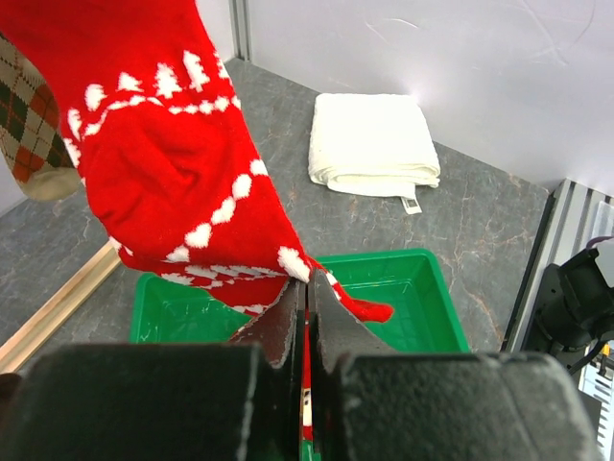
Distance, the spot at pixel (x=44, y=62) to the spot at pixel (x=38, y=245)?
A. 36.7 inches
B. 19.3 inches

B

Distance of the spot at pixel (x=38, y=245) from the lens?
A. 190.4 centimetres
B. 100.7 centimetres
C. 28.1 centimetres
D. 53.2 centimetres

D

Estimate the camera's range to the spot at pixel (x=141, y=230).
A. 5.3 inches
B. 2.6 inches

A

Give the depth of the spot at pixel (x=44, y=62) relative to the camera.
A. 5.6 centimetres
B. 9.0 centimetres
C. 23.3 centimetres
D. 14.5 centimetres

D

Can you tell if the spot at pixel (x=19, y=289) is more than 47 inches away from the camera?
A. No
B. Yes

A

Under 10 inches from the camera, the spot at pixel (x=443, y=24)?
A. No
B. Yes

A

